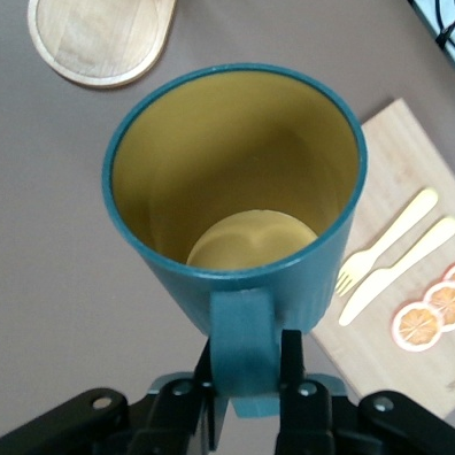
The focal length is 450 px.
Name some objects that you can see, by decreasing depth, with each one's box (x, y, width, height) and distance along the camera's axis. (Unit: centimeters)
1. orange slice: [392, 301, 52, 51], 50.4 cm
2. wooden fork: [336, 187, 103, 109], 49.2 cm

